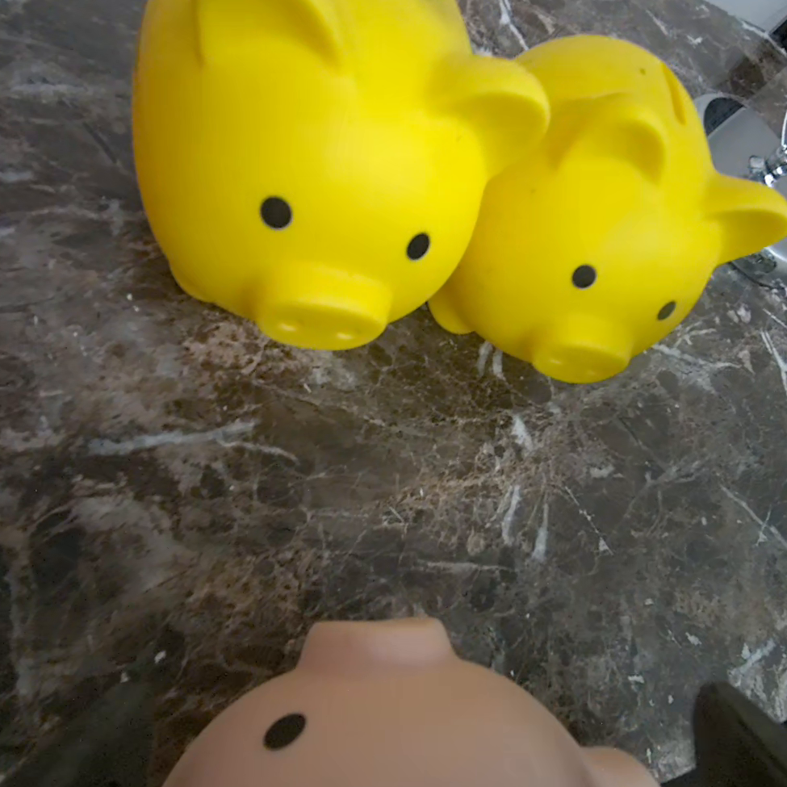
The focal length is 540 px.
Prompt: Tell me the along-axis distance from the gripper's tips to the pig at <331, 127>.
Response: About 7.0 cm.

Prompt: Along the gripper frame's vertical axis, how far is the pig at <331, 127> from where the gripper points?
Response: Up: 8.6 cm.

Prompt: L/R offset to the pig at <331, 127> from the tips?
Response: Left: 1.9 cm.

